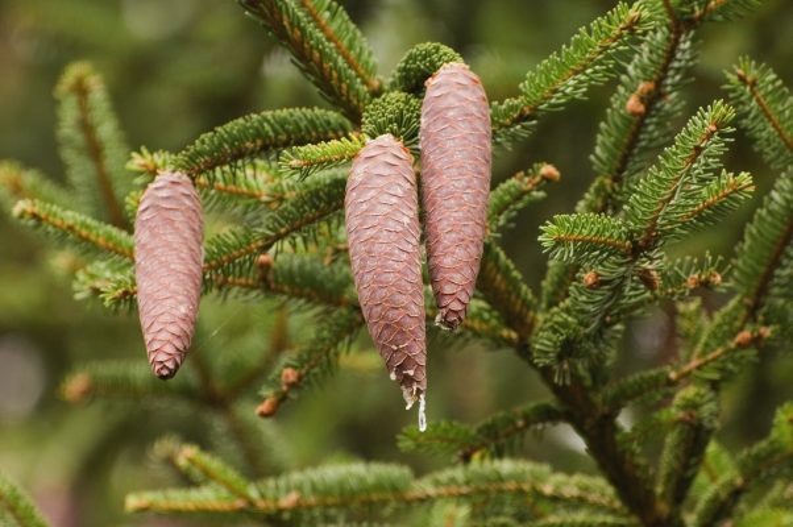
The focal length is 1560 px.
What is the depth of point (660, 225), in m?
0.696
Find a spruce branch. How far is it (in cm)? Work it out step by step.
Position in the image: (387, 492)
Opposite edges: (127, 499), (601, 484)
Apparent span = √((601 - 127)² + (499 - 484)²) = 474 px
Real span ≈ 26.8 cm
Depth = focal length × real span / apparent span = 1560 × 26.8 / 474 = 88.2 cm
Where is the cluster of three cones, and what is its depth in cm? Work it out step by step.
Position in the image: (364, 227)
Opposite edges: (140, 303), (488, 190)
Apparent span = √((488 - 140)² + (303 - 190)²) = 366 px
Real span ≈ 15.3 cm
Depth = focal length × real span / apparent span = 1560 × 15.3 / 366 = 65.2 cm
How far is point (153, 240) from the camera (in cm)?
69.3
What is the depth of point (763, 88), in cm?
78.3
